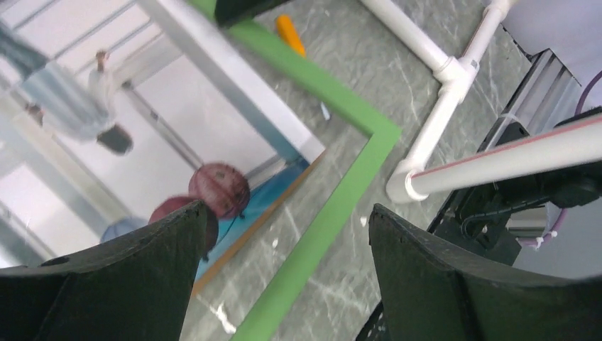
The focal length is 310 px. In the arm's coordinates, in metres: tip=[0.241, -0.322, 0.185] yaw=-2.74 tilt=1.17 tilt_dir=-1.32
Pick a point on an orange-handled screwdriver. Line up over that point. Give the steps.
Orange-handled screwdriver: at (285, 28)
Going straight down, the gripper lands at: (237, 230)
Offset right in the picture ≈ 0.037 m
Offset up in the picture ≈ 0.227 m
Picture right, in the arm's axes = (cos(yaw), sin(yaw)) = (cos(-2.74), sin(-2.74)) = (-0.920, -0.391)
Picture up, in the arm's axes = (-sin(yaw), cos(yaw)) = (0.391, -0.920)
Move = offset right × picture right + offset up × picture up = 0.037 × (-0.920, -0.391) + 0.227 × (0.391, -0.920) = (0.055, -0.223) m
Target = tip + move = (0.241, -0.322) + (0.055, -0.223) = (0.296, -0.545) m
Distance to move = √(0.055² + (-0.223)²) = 0.230 m
Lined up before moving (within 0.02 m)? 0.230 ≥ 0.02, so no
